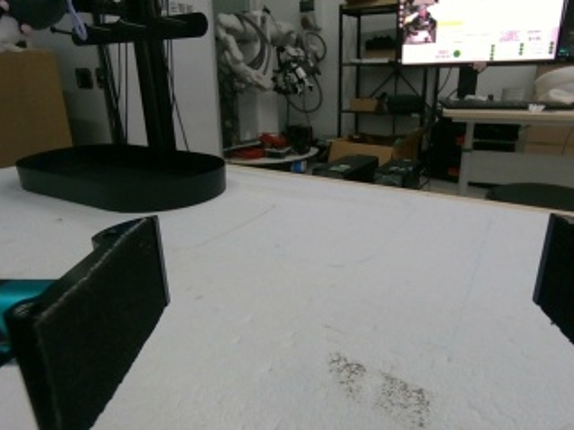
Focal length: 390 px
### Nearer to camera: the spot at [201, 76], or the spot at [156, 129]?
The spot at [156, 129].

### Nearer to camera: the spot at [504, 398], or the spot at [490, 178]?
The spot at [504, 398].

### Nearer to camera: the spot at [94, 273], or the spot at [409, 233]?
The spot at [94, 273].

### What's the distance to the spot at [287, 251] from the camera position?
30.5 cm.

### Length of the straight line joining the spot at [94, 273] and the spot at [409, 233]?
29.5 cm.

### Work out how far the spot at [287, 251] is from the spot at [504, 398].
17.8 cm.

